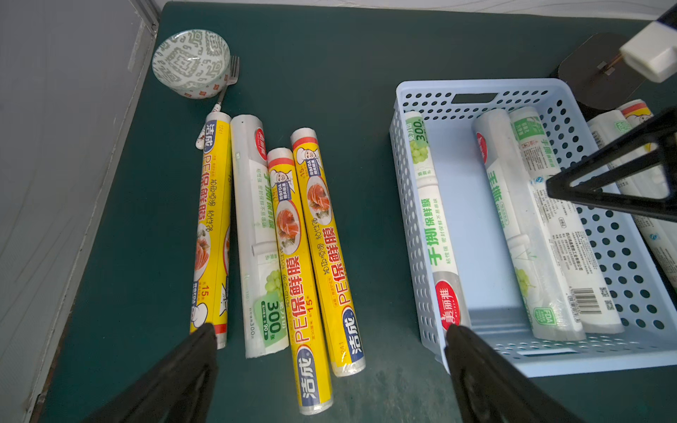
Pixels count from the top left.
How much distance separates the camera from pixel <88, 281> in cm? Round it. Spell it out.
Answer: thirty-one centimetres
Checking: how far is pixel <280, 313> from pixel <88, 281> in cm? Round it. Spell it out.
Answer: twenty-seven centimetres
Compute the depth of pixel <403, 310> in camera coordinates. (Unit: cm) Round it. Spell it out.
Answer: thirty-one centimetres
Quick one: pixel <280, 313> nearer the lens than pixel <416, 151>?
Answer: yes
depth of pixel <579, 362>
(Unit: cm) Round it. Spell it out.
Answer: twenty-two centimetres
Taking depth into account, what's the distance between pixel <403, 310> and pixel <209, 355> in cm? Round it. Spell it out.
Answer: twenty-seven centimetres
